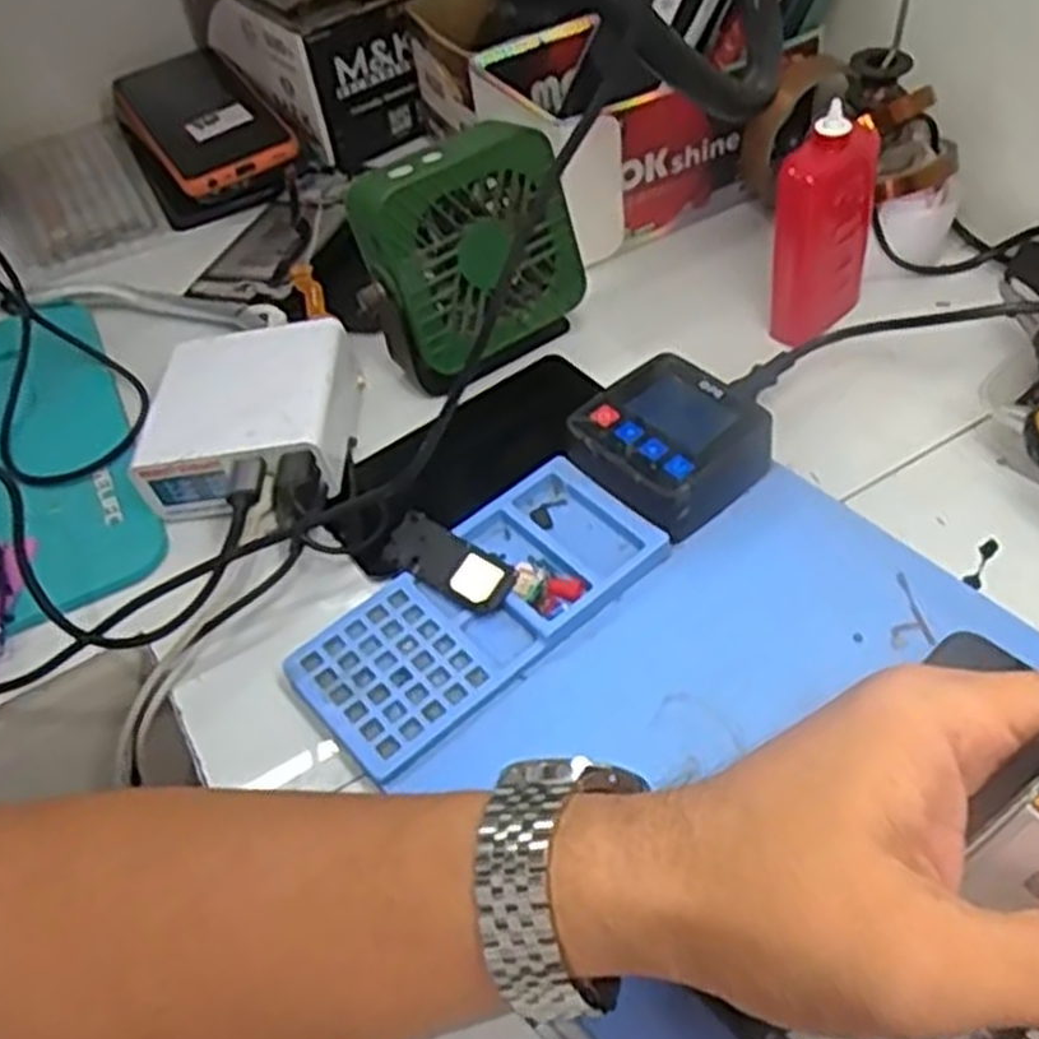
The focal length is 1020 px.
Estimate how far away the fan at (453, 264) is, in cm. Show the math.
Opposite edges: (430, 147), (519, 358)
Actual span ≈ 11.2 cm
Span in the image = √((519 − 430)² + (358 − 147)²) = 229 px
Distance = focal length × actual span / span in the image = 1020 × 11.2 / 229 = 49.9 cm
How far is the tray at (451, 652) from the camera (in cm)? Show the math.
Opposite edges: (323, 731), (608, 495)
Actual span ≈ 15.0 cm
Span in the image = √((608 − 323)² + (731 − 495)²) = 370 px
Distance = focal length × actual span / span in the image = 1020 × 15.0 / 370 = 41.4 cm
